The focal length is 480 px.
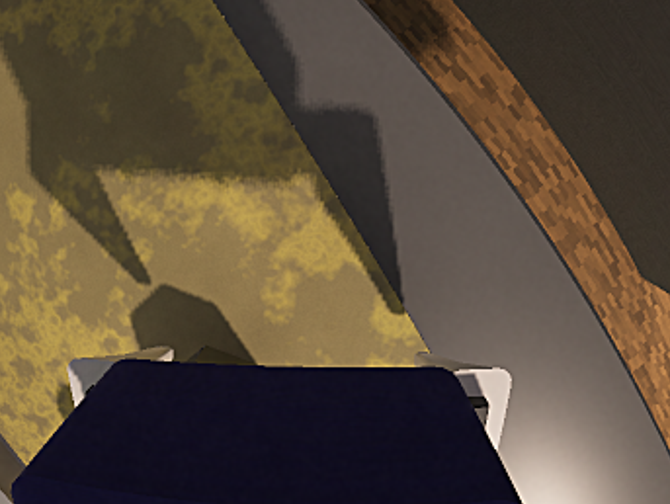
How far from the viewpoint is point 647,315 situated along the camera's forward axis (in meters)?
1.00

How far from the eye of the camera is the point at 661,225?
70.9 cm

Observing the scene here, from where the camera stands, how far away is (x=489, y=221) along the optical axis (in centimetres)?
17.1

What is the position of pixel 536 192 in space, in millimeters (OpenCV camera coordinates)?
(421, -124, 947)

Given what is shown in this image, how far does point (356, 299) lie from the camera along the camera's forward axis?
0.587 feet

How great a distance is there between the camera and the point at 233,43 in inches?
6.18

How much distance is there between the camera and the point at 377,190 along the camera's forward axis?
0.17 metres

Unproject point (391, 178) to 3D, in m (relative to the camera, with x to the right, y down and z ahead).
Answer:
(0.020, -0.026, 0.169)

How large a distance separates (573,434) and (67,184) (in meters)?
0.24

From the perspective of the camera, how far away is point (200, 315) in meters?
0.18

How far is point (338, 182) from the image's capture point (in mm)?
170

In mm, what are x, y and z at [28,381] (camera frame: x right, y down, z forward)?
(-150, 64, 198)

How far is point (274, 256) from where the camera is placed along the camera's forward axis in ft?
0.58
